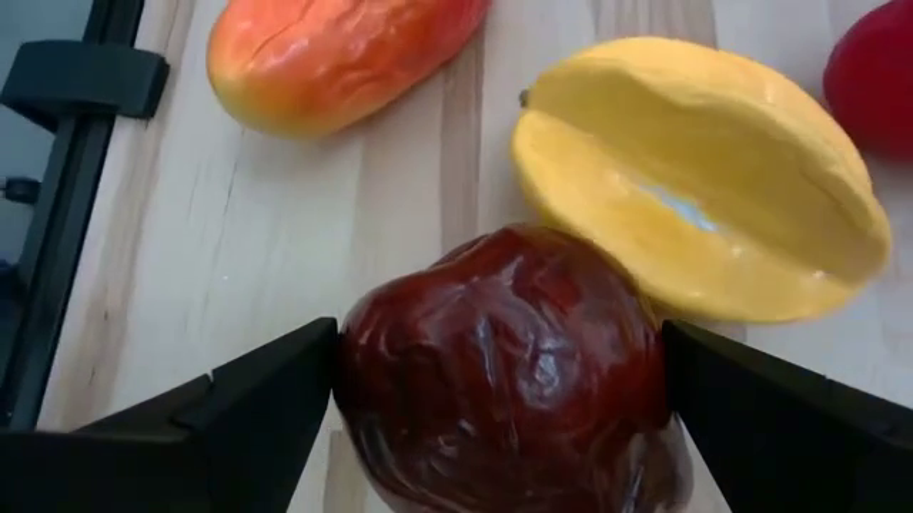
Switching sharp focus from the dark red fruit located at (x=502, y=374) to the orange fruit located at (x=335, y=57), should the focus distance move farther or nearer?
[A] nearer [B] farther
[B] farther
To centre the yellow star fruit located at (x=708, y=200) in the photo, should the camera be panned left or right?
[A] left [B] right
[B] right
In a NumPy image array indexed as img[row, col] with row 0 at the top, is the row index of the dark red fruit located at (x=502, y=374) smaller than that of the yellow star fruit located at (x=708, y=200)?
[A] no [B] yes
[A] no
To bring the yellow star fruit located at (x=708, y=200) into the middle of the view after focusing on the orange fruit located at (x=335, y=57), should I tell the operator to pan right or left?
[A] left [B] right
[B] right
With the photo rotated by two full turns, is the orange fruit located at (x=335, y=57) to the left or right of the dark red fruit located at (x=502, y=374)?
[A] left [B] right
[A] left
